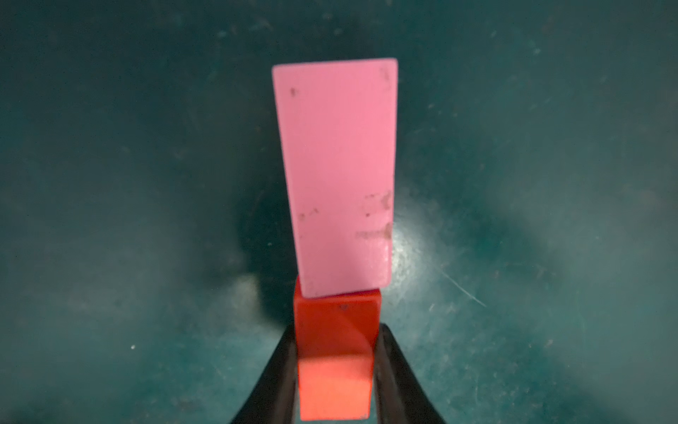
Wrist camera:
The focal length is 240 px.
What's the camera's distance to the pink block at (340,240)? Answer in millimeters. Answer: 66 millimeters
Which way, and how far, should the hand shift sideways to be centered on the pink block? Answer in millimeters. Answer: 1 millimeter to the right
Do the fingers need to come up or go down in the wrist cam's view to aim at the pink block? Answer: up
